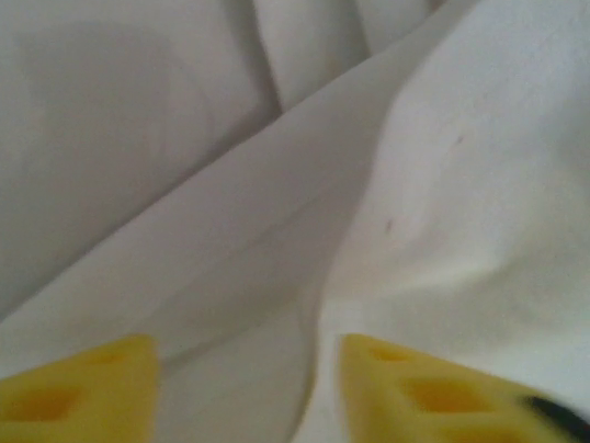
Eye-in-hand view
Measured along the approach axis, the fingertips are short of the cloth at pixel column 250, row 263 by 19 mm.
